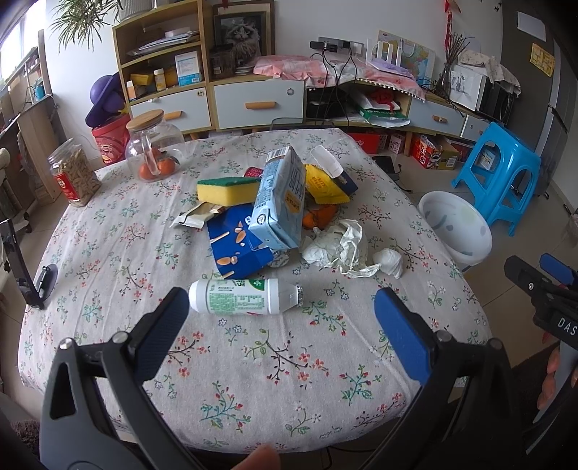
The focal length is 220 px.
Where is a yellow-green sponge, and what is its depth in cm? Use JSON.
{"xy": [227, 191], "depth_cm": 25.5}
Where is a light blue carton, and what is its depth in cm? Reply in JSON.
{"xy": [277, 209], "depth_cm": 21.0}
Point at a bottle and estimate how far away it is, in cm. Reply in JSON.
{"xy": [215, 296], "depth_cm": 20.4}
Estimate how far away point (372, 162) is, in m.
0.44
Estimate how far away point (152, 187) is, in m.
0.38
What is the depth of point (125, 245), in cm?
28.3
